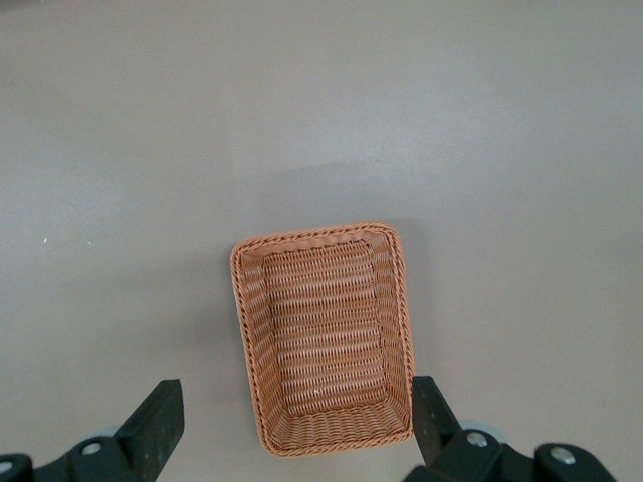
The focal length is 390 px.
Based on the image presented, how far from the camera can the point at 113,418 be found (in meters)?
0.636

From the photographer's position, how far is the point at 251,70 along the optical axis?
574 millimetres

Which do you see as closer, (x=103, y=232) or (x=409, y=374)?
(x=409, y=374)

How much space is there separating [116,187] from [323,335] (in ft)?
1.299

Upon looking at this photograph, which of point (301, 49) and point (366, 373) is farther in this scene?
point (366, 373)

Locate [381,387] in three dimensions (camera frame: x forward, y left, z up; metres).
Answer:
(0.625, -0.092, -0.233)

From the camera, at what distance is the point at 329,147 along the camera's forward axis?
0.587 m

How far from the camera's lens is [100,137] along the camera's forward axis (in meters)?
0.588

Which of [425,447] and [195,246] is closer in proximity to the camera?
[425,447]

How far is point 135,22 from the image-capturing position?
567mm

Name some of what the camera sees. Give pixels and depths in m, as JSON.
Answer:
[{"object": "basket", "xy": [322, 342], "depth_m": 0.616}]

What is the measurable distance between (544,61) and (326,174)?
0.362 meters

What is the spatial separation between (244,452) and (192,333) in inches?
8.60

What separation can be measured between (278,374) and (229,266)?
18.8 cm

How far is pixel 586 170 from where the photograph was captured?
0.587 meters

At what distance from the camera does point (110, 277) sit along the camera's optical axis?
24.14 inches

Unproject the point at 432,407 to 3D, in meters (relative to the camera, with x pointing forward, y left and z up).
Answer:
(0.124, -0.035, -0.053)

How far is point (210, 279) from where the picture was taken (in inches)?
24.10
